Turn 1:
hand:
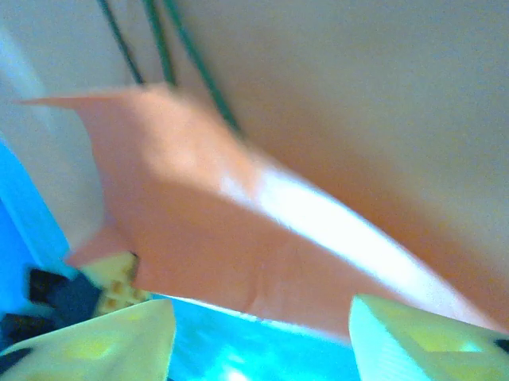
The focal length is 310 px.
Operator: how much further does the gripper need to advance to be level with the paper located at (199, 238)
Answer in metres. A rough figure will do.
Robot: approximately 0.13 meters
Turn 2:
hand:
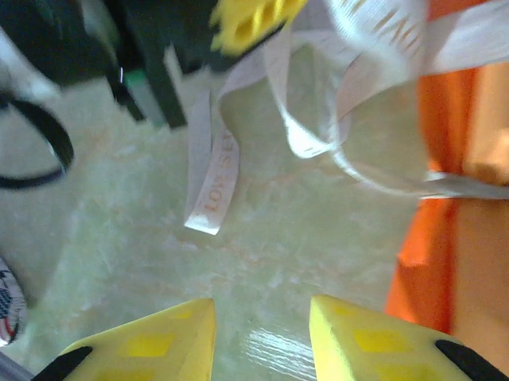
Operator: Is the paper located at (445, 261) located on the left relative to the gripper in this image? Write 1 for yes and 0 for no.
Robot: 0
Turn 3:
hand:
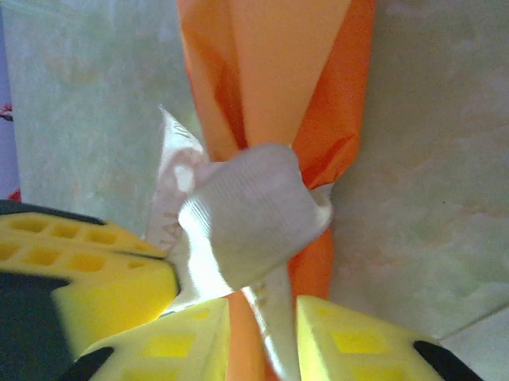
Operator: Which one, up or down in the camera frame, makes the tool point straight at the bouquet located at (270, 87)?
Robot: up
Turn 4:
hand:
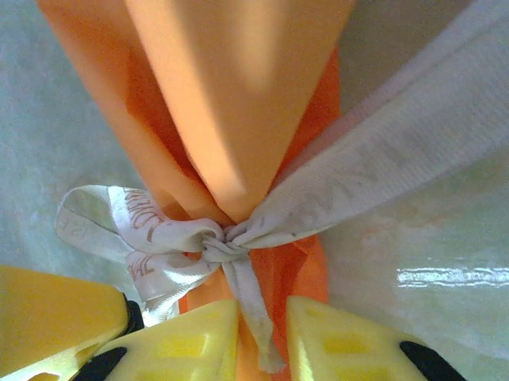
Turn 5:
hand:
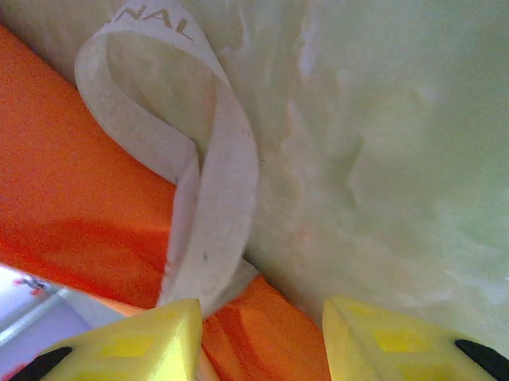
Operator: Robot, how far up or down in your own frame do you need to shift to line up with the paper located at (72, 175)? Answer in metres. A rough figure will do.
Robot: 0.02 meters up
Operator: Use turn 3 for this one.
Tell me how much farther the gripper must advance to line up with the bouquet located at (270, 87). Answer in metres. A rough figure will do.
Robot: approximately 0.05 meters
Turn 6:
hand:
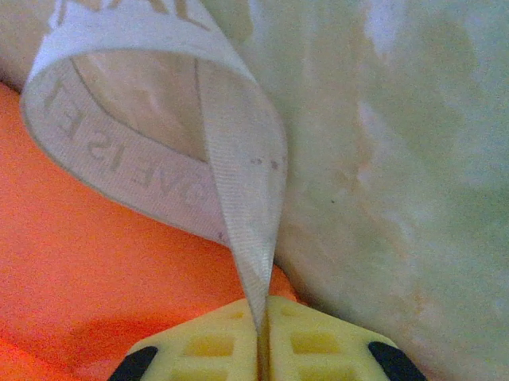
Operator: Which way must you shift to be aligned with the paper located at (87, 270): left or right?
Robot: left
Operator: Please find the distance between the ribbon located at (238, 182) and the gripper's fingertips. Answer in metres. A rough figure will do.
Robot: approximately 0.04 meters
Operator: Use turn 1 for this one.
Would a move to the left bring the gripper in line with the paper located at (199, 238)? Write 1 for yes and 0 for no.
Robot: 1
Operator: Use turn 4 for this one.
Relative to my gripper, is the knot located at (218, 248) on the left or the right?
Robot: left
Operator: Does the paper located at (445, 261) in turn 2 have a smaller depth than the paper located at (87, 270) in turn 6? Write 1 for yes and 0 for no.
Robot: 0
